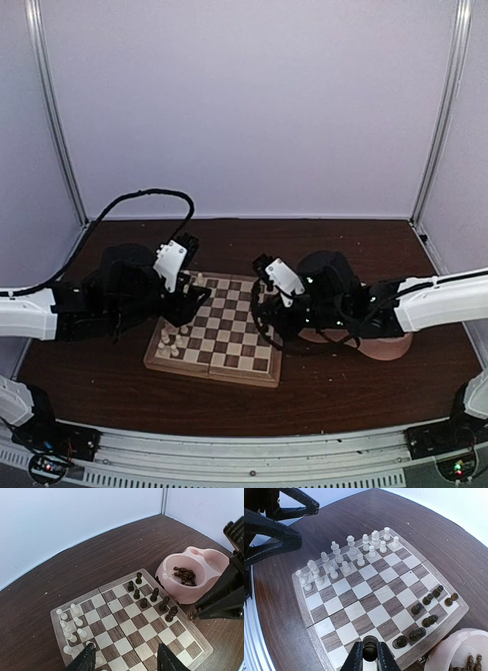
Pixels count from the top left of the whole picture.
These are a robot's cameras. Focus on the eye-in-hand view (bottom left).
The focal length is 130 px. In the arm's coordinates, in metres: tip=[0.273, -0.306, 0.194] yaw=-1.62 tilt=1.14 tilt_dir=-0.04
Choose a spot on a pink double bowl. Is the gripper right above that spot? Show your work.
Pink double bowl: at (167, 587)
Going straight down, the gripper lands at: (128, 665)
Offset right in the image ≈ 0.101 m
Offset up in the image ≈ 0.179 m
Image right, in the arm's axes = (cos(yaw), sin(yaw)) = (cos(-1.62), sin(-1.62)) = (-0.049, -0.999)
Image up, in the arm's axes = (-sin(yaw), cos(yaw)) = (0.999, -0.049)
Move = offset right × image right + offset up × image up = 0.101 × (-0.049, -0.999) + 0.179 × (0.999, -0.049) = (0.174, -0.110) m
New position = tip + move = (0.273, -0.306) + (0.174, -0.110) = (0.447, -0.416) m
Length of the move = √(0.174² + (-0.110)²) = 0.206 m
Lined up (within 0.02 m)? 0.206 ≥ 0.02, so no
